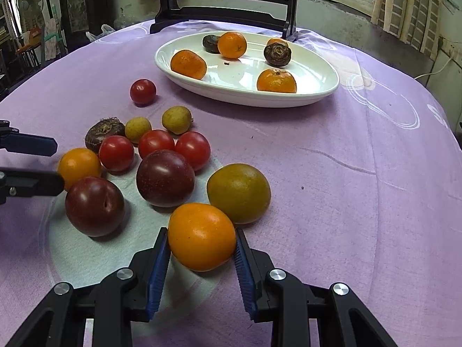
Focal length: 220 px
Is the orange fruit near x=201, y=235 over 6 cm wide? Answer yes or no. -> no
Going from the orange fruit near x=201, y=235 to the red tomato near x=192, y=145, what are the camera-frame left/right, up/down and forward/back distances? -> left 0.7 cm / up 5.1 cm / forward 5.9 cm
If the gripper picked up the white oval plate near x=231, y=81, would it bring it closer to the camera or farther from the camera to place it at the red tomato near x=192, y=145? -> closer
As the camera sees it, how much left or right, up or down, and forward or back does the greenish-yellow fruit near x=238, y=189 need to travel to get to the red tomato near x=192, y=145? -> left 2.8 cm / up 3.1 cm / forward 3.4 cm
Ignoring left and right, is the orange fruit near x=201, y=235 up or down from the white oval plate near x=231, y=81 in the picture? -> down
